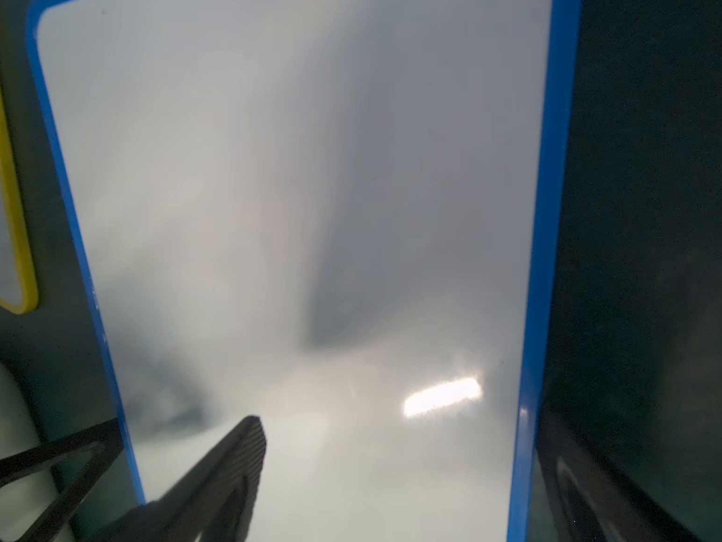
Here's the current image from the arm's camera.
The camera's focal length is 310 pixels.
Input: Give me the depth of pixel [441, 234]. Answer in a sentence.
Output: Measured from the camera, pixel [441, 234] is 9.4 cm away.
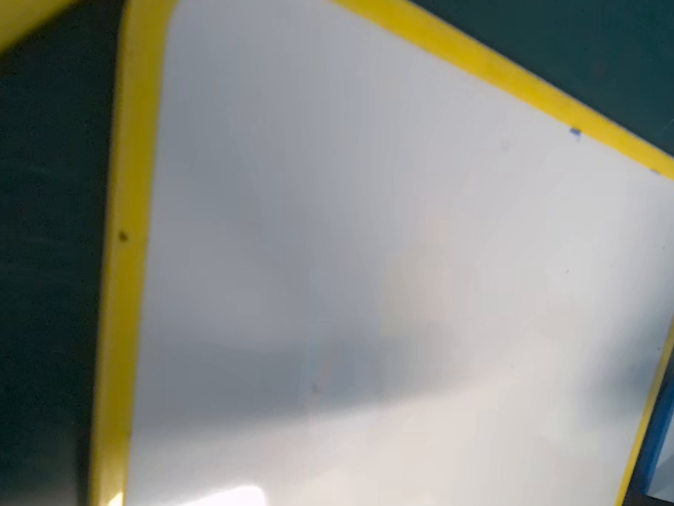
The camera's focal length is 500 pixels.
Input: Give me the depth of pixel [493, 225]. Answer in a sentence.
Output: Measured from the camera, pixel [493, 225] is 12.8 cm away.
